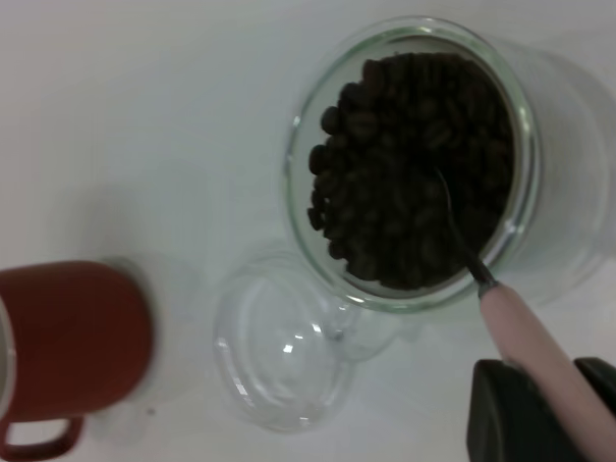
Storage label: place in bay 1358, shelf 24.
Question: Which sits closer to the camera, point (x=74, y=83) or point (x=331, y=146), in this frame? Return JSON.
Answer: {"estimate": "point (x=331, y=146)"}

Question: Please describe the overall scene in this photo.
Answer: The photo shows a pale surface viewed from above, with a glass container of dark beans near the top. A red mug stands at the left edge, and a clear glass object lies near the centre. A utensil with a pink handle extends from the lower right towards the beans, beside dark gripper parts.

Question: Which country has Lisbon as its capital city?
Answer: Lisbon is the capital city of Portugal.

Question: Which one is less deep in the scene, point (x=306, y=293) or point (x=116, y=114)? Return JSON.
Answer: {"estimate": "point (x=306, y=293)"}

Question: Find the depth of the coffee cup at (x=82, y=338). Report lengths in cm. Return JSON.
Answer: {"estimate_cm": 34.2}

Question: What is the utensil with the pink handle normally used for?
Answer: It is normally used for scooping or stirring food and drink.

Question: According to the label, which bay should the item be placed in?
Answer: The item should be placed in bay 1358.

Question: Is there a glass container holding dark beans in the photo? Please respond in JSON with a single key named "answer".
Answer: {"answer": "yes"}

